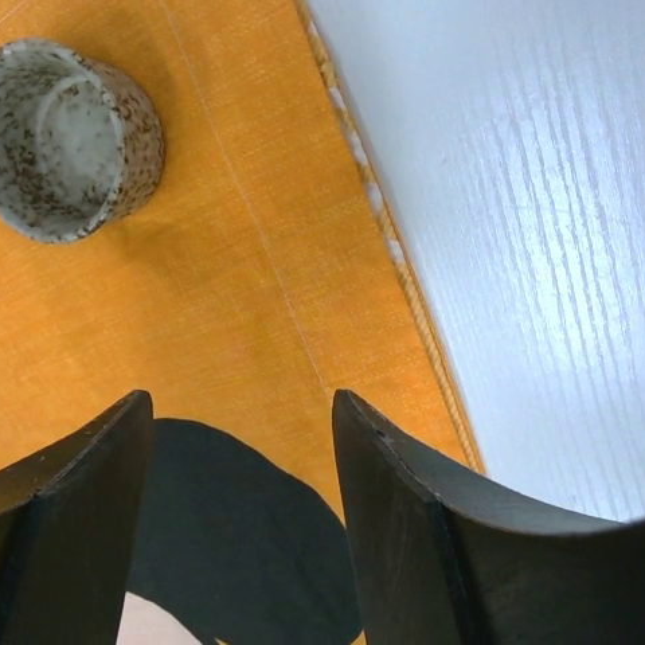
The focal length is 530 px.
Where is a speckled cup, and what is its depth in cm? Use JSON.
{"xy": [59, 135], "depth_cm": 22.4}
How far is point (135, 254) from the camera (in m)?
0.24
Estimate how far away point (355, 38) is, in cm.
18.4
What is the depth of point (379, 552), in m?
0.10
